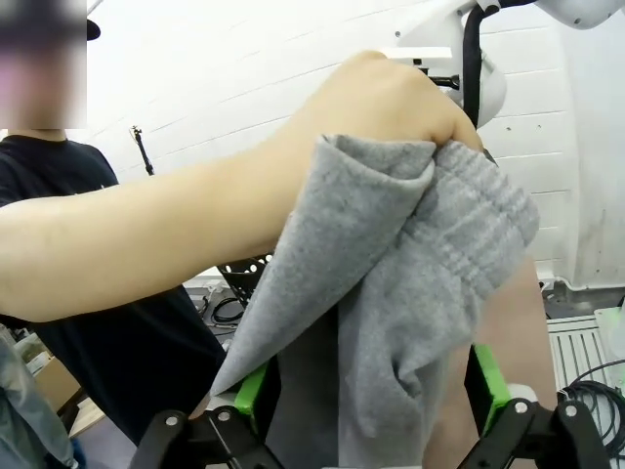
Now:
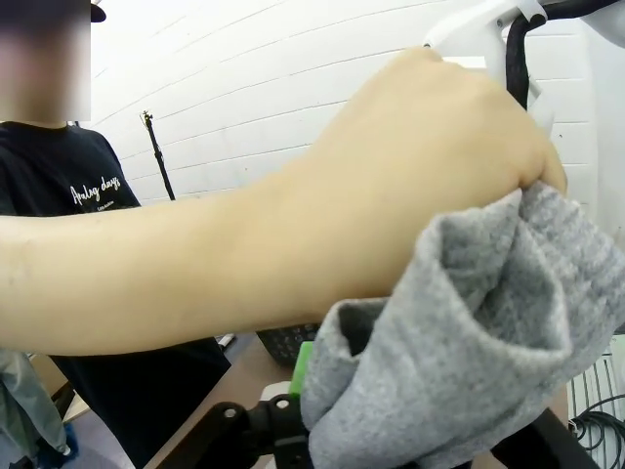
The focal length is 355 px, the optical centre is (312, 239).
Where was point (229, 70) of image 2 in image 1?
[214, 82]
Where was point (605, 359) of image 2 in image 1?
[593, 331]
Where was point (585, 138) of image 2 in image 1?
[564, 126]
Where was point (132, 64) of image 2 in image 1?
[119, 81]
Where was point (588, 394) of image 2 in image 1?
[577, 364]
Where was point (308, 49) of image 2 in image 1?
[290, 57]
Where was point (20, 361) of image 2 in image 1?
[24, 377]
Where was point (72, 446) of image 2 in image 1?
[80, 459]
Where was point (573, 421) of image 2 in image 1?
[565, 390]
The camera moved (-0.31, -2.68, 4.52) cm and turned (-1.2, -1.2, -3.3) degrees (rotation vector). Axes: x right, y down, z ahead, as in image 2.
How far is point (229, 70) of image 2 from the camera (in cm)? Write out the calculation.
Match in image 1: (214, 82)
Lens distortion: too large to triangulate
Estimated depth ~ 168.5 cm
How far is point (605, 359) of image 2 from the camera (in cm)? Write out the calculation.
Match in image 1: (593, 331)
Lens distortion: too large to triangulate
Estimated depth ~ 52.4 cm
